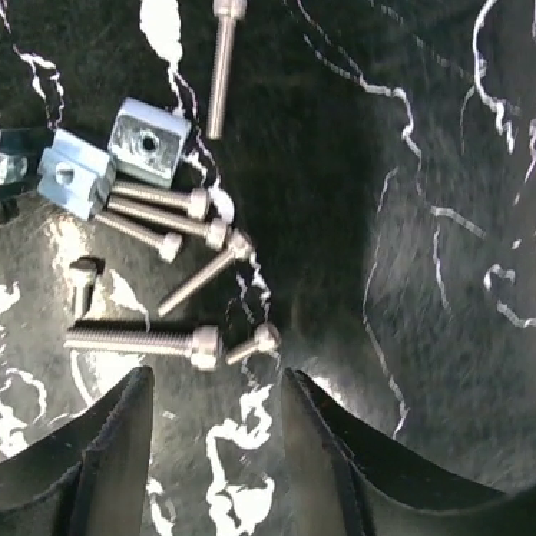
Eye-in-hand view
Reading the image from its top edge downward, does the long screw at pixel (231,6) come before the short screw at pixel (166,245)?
yes
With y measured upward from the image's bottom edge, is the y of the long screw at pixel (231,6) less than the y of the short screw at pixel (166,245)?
no
